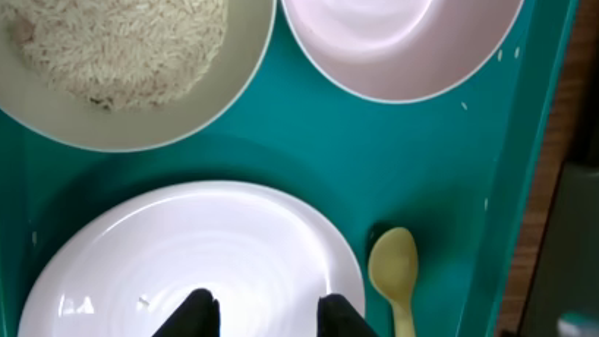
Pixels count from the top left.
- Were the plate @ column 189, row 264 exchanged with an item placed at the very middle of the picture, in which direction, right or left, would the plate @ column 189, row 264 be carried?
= right
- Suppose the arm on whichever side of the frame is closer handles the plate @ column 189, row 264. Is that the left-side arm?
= yes
